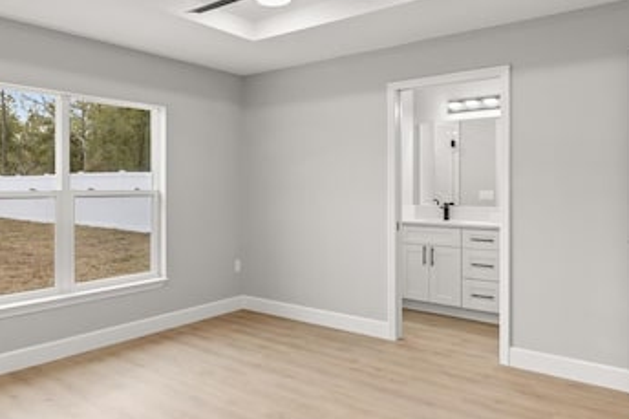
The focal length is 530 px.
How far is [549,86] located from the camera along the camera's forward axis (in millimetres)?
3994

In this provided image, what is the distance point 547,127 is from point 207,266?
10.4ft

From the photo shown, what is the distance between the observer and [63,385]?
325 centimetres

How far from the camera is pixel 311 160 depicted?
203 inches

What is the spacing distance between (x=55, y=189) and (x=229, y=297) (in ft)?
7.35

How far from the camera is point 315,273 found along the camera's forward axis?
5.15 metres

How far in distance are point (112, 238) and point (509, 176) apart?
3202 mm

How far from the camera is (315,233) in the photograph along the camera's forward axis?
5151 mm

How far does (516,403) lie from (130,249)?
10.4 ft

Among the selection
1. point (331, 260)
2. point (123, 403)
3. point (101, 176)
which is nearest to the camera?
point (123, 403)

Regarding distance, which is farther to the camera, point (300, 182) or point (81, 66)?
point (300, 182)

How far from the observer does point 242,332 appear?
471cm

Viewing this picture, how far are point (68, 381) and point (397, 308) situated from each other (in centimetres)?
274

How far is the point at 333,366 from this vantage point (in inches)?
155

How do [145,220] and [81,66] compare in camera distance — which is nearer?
[81,66]

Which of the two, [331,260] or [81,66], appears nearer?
[81,66]

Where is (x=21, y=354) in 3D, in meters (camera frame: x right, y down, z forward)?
(-2.10, 1.03, 3.49)

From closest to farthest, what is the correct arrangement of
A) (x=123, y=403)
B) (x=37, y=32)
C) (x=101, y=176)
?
1. (x=123, y=403)
2. (x=37, y=32)
3. (x=101, y=176)

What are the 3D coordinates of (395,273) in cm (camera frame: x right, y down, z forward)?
(66, 55, 472)

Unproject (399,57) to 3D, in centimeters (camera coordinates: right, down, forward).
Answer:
(69, -129, 462)

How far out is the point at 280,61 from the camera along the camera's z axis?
496 cm

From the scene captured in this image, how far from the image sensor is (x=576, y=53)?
3.89 m

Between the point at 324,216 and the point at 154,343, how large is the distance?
1.95 metres
